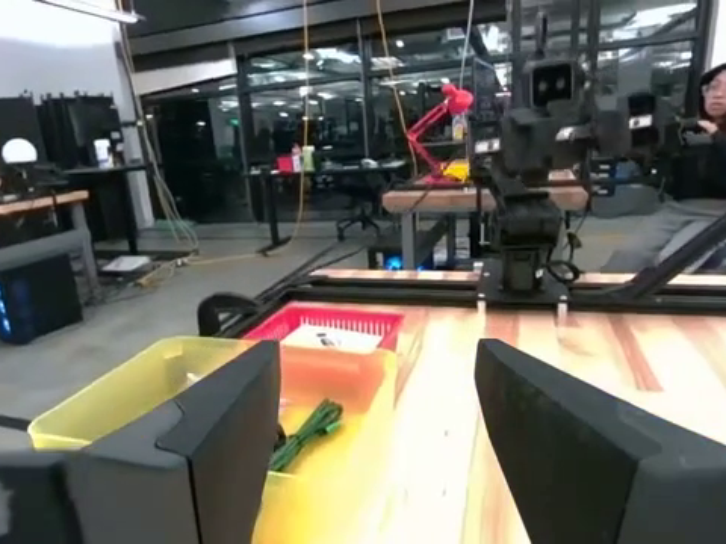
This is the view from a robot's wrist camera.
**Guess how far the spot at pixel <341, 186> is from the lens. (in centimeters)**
approx. 464.2 centimeters

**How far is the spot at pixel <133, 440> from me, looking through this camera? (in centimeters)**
approx. 6.1 centimeters

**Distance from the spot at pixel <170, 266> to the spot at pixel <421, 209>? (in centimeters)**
approx. 320.7 centimeters

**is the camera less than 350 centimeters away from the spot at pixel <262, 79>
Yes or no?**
no

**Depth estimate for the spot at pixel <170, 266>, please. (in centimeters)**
approx. 447.5 centimeters

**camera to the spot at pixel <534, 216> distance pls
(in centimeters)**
approx. 67.6 centimeters

